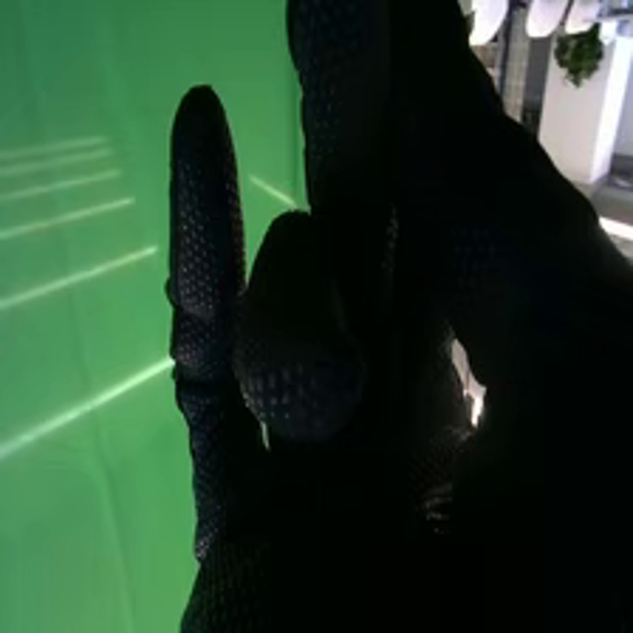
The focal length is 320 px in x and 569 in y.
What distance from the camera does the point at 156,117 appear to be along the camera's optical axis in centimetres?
70.0

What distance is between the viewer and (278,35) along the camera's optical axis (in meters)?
0.834

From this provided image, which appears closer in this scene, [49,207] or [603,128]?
[49,207]

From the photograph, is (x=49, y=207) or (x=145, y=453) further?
(x=145, y=453)

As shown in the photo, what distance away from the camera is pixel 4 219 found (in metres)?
0.594

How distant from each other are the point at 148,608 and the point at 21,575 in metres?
0.305

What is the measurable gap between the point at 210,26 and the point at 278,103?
0.654ft

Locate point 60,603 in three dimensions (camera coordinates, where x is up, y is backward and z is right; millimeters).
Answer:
(-391, -759, -620)

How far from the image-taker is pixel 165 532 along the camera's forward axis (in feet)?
2.971

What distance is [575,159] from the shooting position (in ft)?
11.393

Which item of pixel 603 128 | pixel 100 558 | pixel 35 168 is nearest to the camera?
pixel 35 168

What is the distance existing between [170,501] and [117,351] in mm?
301

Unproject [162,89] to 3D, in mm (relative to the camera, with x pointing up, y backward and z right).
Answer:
(278, -697, -345)

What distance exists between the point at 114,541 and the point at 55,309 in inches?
14.54

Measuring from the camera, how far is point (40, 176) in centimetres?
61.0

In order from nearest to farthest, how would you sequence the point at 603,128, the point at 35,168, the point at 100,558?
the point at 35,168
the point at 100,558
the point at 603,128

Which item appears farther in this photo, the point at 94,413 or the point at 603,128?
the point at 603,128

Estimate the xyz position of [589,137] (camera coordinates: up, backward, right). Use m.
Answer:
(1.040, -3.314, 2.821)

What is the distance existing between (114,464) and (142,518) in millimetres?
126

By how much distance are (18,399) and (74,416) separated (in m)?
0.098

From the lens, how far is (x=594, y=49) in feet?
10.180

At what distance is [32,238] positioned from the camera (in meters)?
0.619

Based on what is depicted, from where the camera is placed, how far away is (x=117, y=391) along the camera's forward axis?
75.8 centimetres
